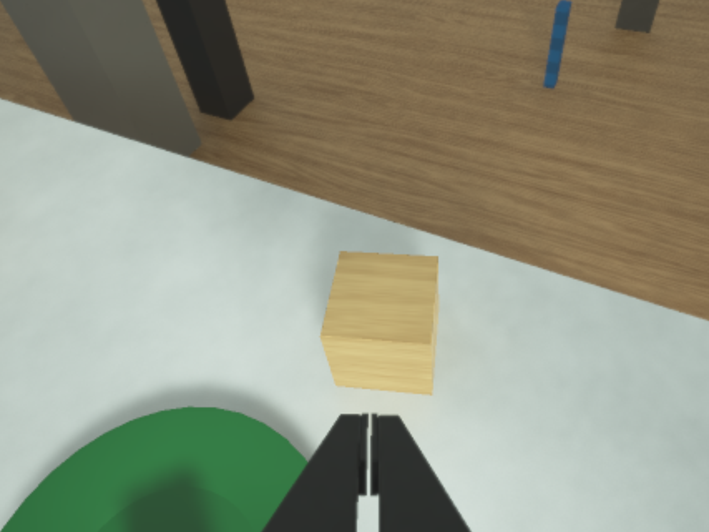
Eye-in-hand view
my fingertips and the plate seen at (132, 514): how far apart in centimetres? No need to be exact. 19
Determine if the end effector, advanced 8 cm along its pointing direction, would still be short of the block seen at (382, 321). Yes
